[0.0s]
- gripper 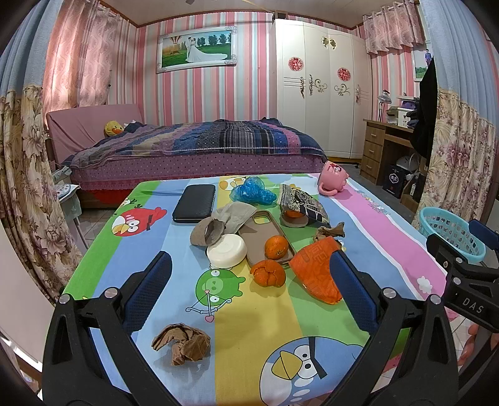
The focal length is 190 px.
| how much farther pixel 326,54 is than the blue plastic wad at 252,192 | 160.5 cm |
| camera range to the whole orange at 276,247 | 27.8 cm |
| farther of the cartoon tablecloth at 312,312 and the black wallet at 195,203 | the black wallet |
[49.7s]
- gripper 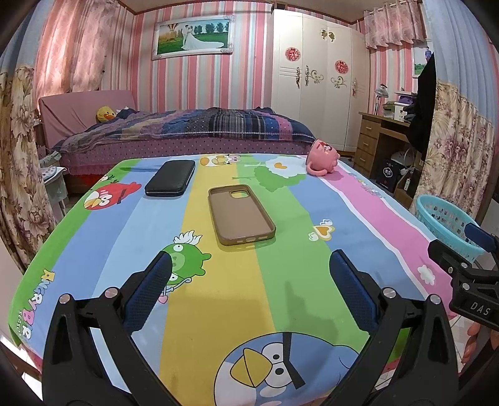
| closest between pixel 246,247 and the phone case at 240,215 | pixel 246,247 |
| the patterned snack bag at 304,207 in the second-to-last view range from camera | 33.8 cm |
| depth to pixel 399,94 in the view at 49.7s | 154.9 cm |
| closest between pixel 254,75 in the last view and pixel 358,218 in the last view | pixel 358,218 in the last view |
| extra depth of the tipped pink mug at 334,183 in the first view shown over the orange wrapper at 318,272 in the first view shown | 26.1 cm |
